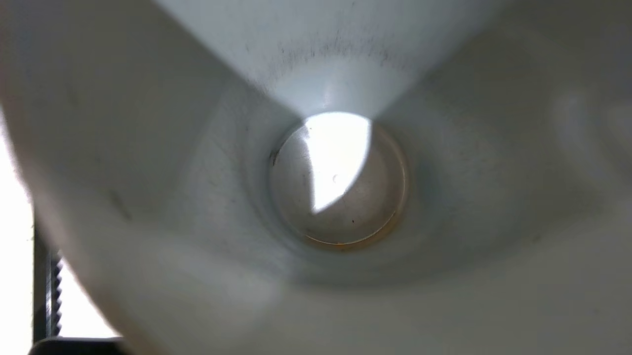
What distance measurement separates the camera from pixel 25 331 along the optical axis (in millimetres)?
191

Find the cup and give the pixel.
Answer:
[341, 183]
